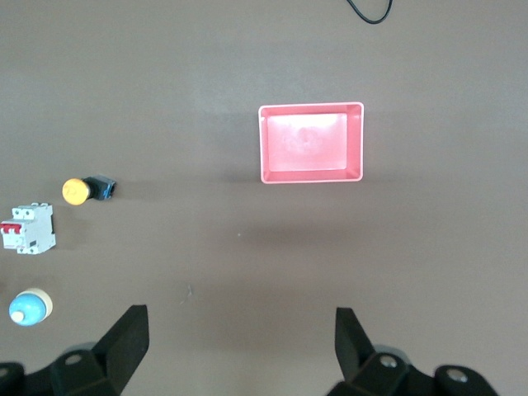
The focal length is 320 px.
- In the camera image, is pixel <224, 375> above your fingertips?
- no
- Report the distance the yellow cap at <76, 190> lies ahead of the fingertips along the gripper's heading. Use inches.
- 12.1 inches
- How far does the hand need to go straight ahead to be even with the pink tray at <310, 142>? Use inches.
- 14.1 inches
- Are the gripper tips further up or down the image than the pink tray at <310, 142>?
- down
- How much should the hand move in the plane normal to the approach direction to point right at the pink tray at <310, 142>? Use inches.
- right 3.3 inches, then up 4.3 inches
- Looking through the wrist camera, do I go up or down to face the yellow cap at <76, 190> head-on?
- up
